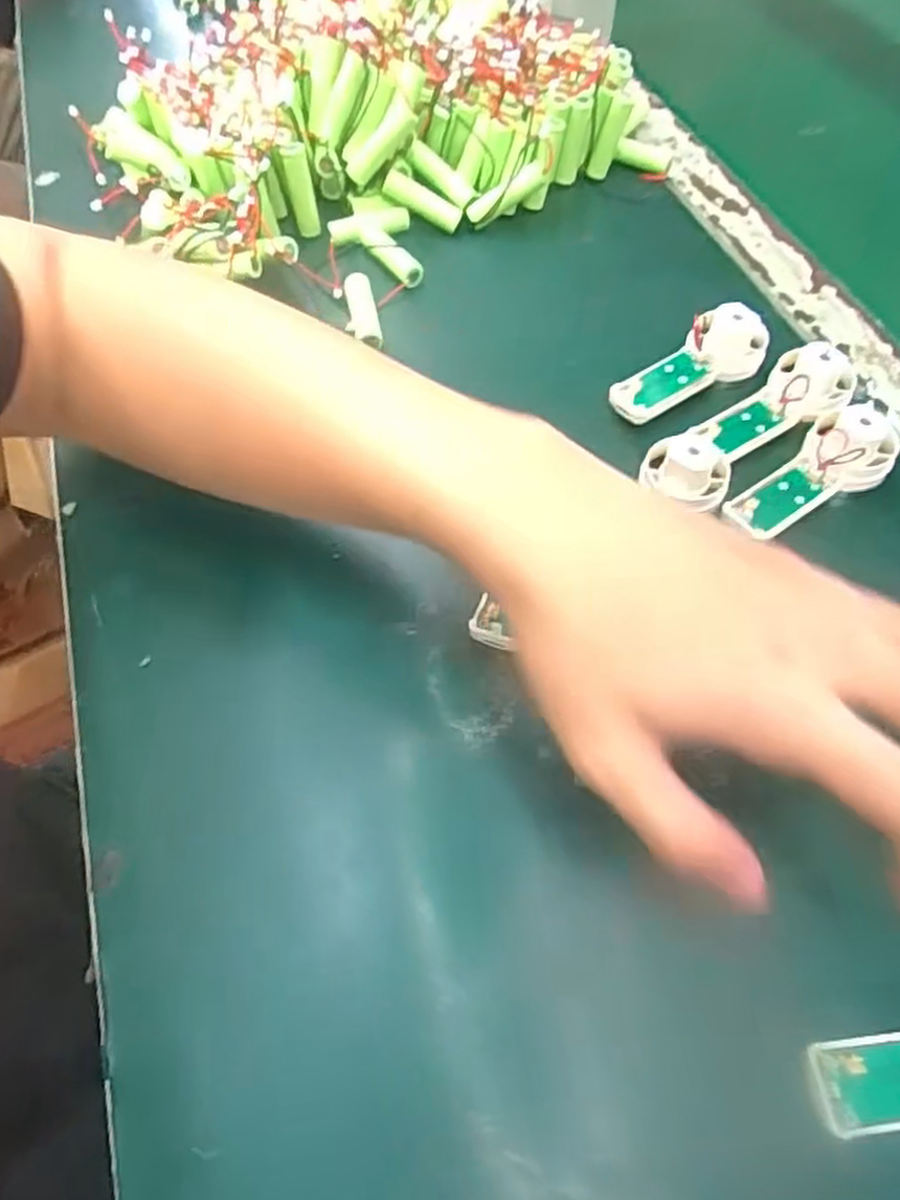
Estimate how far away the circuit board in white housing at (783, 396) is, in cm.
38.1
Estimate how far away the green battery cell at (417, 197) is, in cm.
47.2
